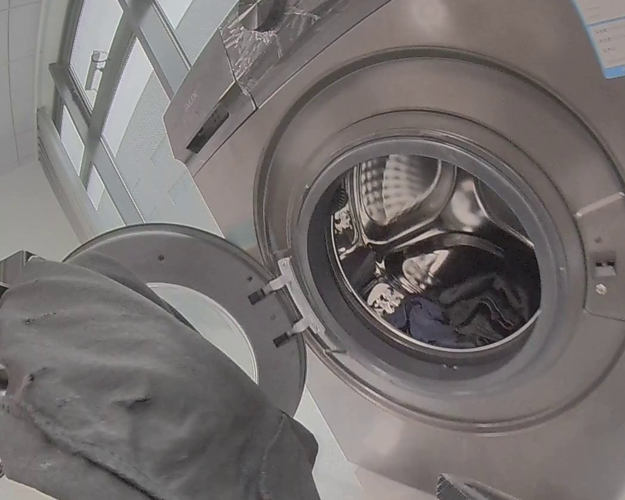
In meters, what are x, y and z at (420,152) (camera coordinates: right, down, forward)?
(0.094, -0.087, 0.267)

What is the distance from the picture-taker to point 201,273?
412 mm

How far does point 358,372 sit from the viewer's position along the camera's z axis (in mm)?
468

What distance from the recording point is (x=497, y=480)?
33.9 centimetres

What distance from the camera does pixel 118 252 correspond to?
37.9 cm

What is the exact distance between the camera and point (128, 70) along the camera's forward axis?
5.551 feet

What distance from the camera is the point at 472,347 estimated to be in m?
0.40

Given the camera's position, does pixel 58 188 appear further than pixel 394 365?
Yes

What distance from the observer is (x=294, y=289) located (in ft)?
1.53

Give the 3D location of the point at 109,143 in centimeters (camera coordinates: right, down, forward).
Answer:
(-165.9, -96.8, 229.4)

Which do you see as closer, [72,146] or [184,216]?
[184,216]

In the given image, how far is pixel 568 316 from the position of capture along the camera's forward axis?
231 millimetres

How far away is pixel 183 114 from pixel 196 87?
2.12 inches

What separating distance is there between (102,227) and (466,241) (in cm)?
335.4

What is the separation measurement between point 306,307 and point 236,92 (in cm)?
30.9

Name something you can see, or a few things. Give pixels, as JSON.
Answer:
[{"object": "garment", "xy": [154, 424]}]

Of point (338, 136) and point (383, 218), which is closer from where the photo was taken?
point (338, 136)

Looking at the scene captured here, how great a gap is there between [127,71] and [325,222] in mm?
2089
